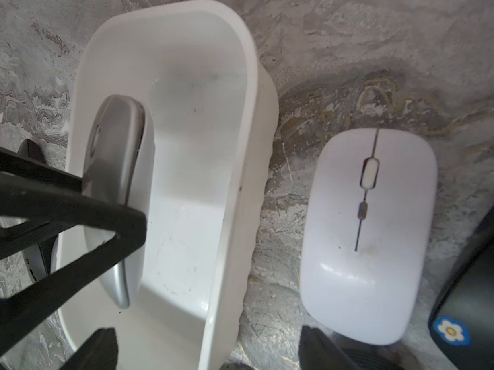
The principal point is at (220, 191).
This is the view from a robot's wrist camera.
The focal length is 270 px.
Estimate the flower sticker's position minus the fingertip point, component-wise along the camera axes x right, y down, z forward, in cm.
[11.3, 1.2, 3.0]
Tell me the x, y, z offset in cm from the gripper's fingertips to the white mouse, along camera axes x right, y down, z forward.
[8.0, -2.8, 4.3]
